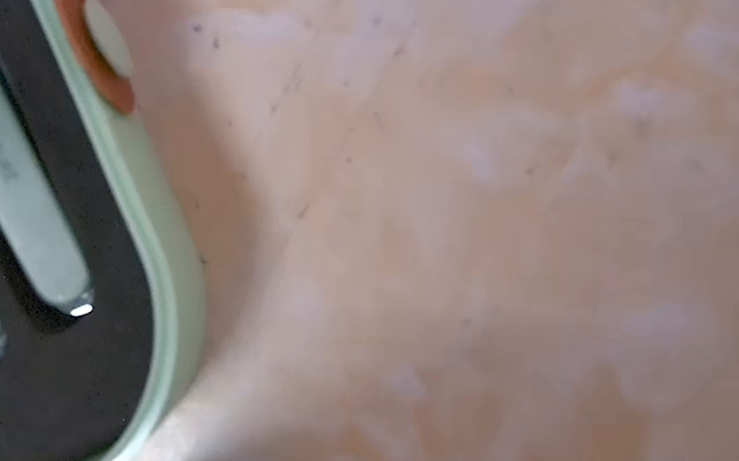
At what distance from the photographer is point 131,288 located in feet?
0.289

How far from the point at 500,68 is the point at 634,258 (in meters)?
0.033

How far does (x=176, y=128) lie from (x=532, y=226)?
0.190 ft

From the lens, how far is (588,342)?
104 millimetres

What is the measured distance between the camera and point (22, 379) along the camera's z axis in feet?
0.286

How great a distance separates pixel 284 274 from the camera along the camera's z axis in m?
0.102

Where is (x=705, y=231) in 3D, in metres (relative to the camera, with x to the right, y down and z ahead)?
(0.047, 0.000, 0.104)

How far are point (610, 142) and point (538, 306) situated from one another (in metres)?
0.025

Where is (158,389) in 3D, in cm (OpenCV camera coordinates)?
(-3.1, 2.2, 8.8)

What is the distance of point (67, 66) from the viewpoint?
0.275 ft

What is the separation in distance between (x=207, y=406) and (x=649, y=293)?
0.070 metres

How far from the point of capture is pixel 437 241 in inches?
4.04

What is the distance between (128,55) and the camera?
99 millimetres

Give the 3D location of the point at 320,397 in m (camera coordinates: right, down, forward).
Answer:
(-0.009, 0.025, 0.102)

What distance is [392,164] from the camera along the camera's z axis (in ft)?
0.335

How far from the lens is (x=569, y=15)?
0.338ft

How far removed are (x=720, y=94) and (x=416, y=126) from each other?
0.043 meters

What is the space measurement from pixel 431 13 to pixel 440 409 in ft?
0.189
